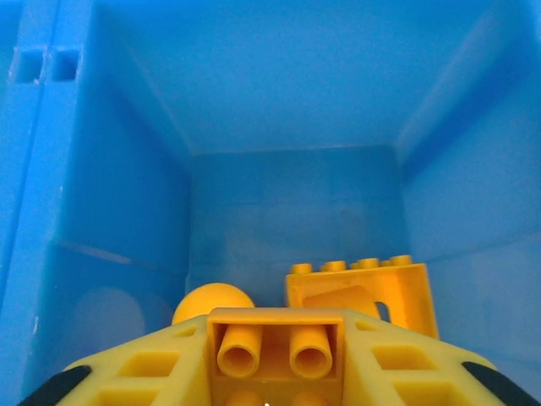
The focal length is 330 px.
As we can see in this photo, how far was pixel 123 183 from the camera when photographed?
11.7 centimetres

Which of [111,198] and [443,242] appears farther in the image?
[443,242]

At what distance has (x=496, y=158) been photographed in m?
0.113

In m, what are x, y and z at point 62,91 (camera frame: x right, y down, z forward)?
(-0.059, -0.031, 0.091)

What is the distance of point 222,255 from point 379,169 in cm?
10.5

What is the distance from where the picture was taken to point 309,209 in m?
0.192

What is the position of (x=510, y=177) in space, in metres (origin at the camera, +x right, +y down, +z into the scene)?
(0.078, -0.009, 0.106)

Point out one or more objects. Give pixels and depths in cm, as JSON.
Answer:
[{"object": "orange brick", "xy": [275, 339], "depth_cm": 8.4}]

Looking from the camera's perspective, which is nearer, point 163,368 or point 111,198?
point 163,368

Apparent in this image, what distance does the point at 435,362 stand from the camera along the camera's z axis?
0.210 ft

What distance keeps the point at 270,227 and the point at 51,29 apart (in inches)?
5.14

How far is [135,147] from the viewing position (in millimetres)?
126

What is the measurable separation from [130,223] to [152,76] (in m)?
0.060

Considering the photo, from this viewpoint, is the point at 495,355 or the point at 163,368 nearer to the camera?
the point at 163,368

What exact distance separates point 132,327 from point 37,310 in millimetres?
48

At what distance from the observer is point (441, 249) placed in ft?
0.499

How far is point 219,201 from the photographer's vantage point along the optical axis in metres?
0.194

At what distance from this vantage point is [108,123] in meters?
0.107
